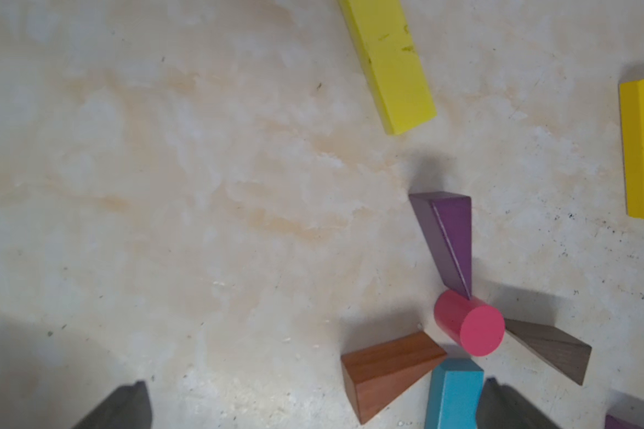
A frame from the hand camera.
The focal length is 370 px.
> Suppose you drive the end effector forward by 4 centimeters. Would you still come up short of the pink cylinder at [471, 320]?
yes
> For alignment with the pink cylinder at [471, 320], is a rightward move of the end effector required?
yes
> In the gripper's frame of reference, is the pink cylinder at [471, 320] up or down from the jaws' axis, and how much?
down: 7.4 centimeters
